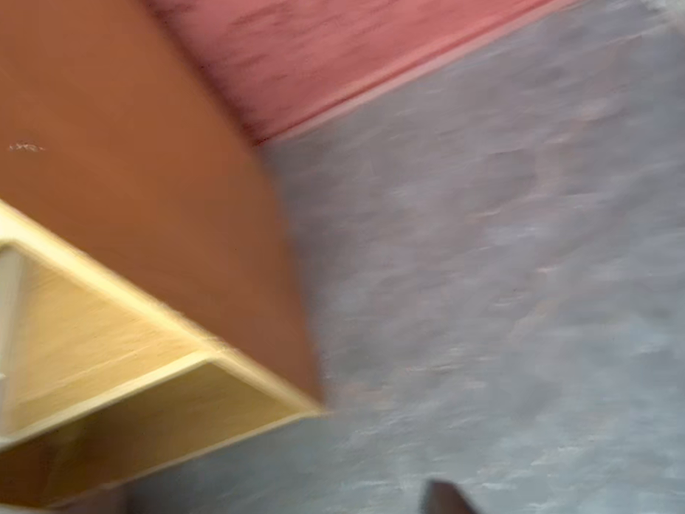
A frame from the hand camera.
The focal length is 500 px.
Query: Which is nearer in depth, the point at (609, 422) or the point at (38, 484)? Return JSON.
Result: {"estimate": "point at (609, 422)"}
Query: Which is the closer of the two, the point at (317, 93) or the point at (645, 63)? Return JSON.
Result: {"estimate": "point at (645, 63)"}
Query: How far is it from the point at (579, 99) over to the point at (373, 24)? Measure in centimetres. Return JSON.
Result: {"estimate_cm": 21.2}
Query: I'd like the distance from the camera to the point at (221, 162). Measure in centimetres. Return JSON.
Result: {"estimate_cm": 41.6}
Query: Say the depth of the point at (579, 99). Measure in centimetres. Return JSON.
Result: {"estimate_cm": 48.0}
